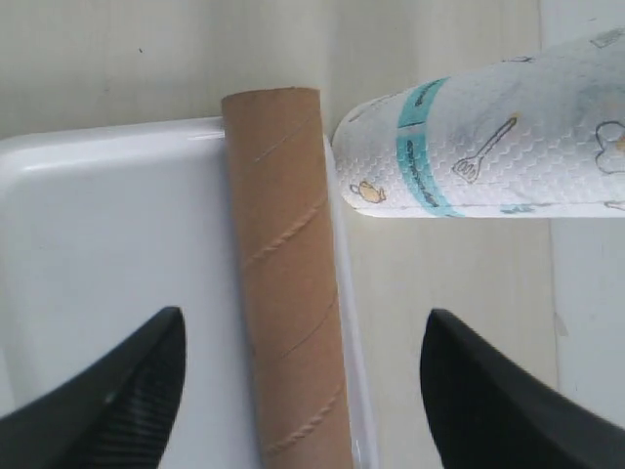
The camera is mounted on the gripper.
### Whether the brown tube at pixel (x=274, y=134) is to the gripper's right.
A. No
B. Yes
A

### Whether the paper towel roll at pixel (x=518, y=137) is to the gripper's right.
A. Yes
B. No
A

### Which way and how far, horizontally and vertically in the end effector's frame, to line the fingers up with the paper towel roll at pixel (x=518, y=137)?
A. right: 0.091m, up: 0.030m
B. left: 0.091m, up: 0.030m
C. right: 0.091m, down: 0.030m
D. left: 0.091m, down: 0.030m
A

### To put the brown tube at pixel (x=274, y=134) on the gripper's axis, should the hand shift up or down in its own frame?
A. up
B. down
A

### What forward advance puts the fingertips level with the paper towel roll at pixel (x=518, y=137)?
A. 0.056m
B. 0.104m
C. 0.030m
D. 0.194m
B

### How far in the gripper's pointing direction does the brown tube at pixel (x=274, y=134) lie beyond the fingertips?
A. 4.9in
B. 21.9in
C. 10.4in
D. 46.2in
A

